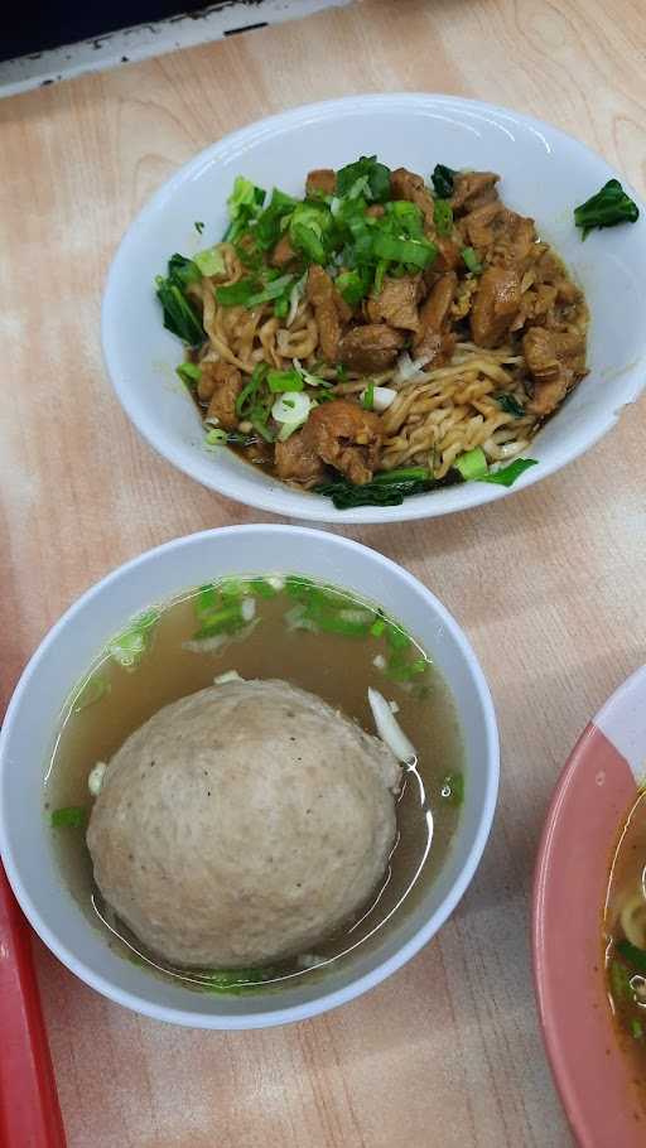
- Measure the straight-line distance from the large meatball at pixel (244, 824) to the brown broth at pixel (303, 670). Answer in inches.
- approx 2.7 inches
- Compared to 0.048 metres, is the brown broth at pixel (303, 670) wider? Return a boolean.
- True
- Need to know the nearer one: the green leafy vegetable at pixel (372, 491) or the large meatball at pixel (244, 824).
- The closer one is the large meatball.
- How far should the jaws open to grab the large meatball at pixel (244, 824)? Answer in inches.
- 3.0 inches
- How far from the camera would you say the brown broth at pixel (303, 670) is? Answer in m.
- Somewhere near 0.356 metres.
